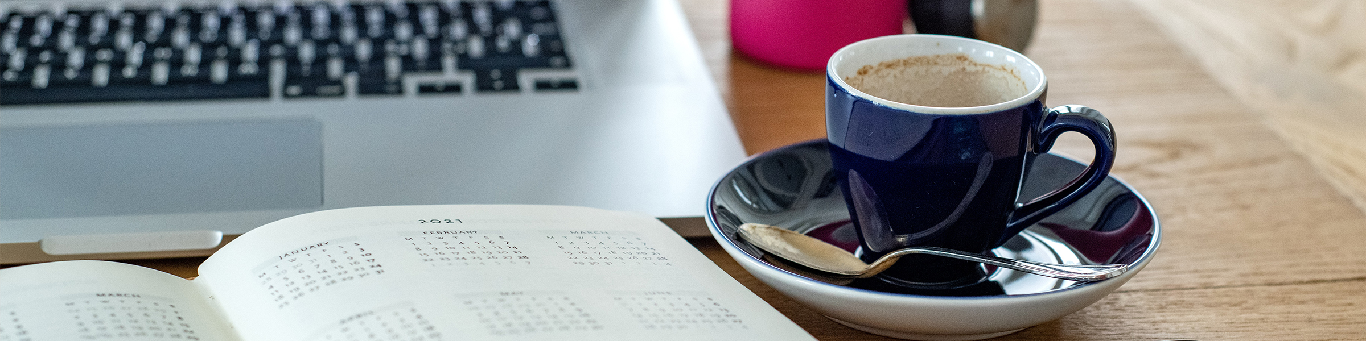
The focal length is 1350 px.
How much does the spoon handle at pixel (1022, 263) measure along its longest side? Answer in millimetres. 65 mm
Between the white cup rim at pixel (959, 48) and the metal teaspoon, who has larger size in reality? The metal teaspoon
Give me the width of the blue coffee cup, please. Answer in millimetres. 80 mm
